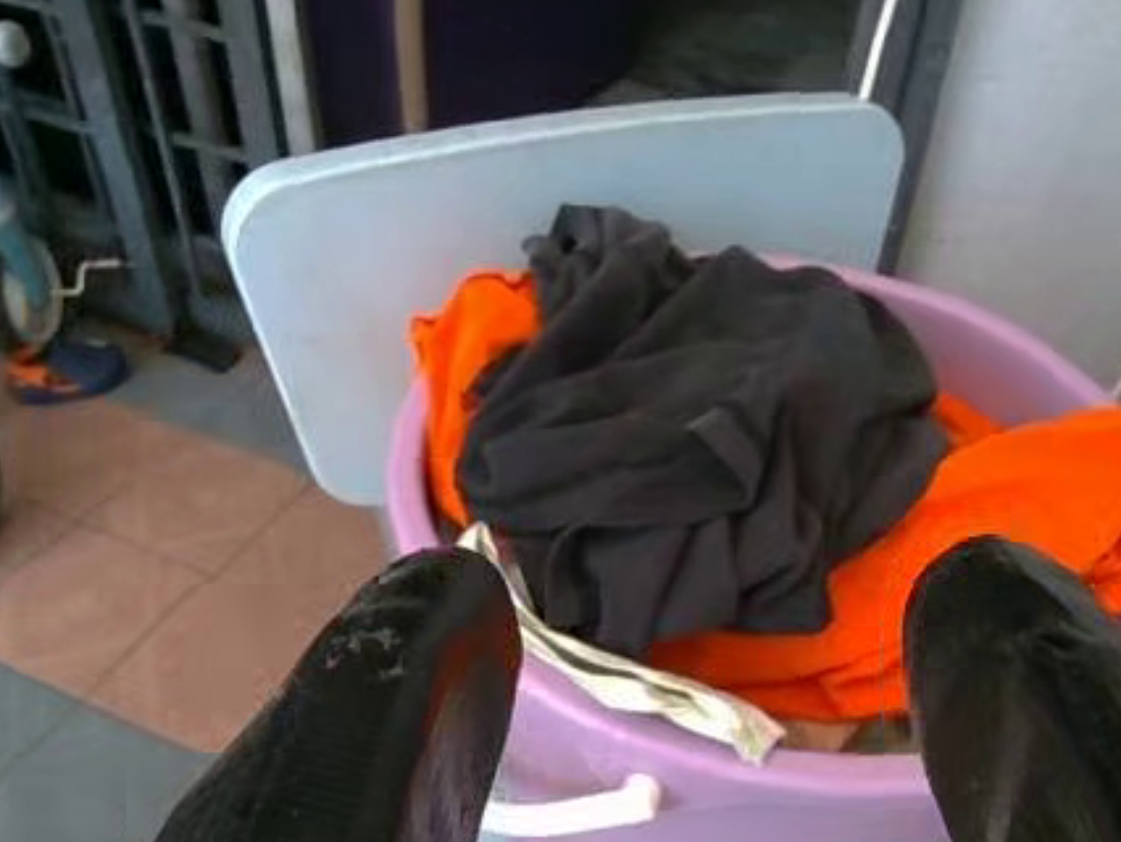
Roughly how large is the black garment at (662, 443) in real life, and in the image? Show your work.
Real size ≈ 16.4 cm
Edge pixels: (480, 390), (902, 514)
Apparent size = √((902 - 480)² + (514 - 390)²) = 440 px
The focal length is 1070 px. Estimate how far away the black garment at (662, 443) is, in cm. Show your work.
Distance = focal length × real size / apparent size = 1070 × 16.4 / 440 = 39.9 cm
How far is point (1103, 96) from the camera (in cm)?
90.7
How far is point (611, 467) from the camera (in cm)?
37.4
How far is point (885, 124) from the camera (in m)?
0.604
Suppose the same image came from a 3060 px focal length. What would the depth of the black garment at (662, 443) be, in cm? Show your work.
Distance = focal length × real size / apparent size = 3060 × 16.4 / 440 = 114.1 cm
